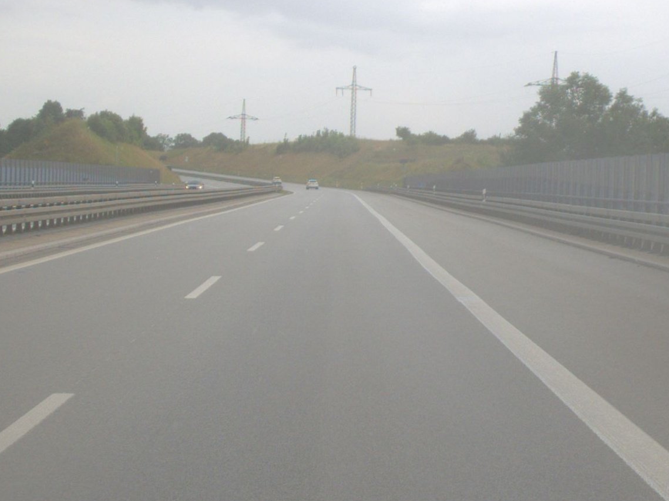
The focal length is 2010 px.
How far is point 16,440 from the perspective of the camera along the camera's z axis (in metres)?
11.8

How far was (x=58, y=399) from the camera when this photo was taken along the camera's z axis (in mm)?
14036

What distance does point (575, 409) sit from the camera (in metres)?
13.7

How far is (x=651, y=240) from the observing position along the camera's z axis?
145 feet

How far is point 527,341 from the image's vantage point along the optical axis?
19.2m
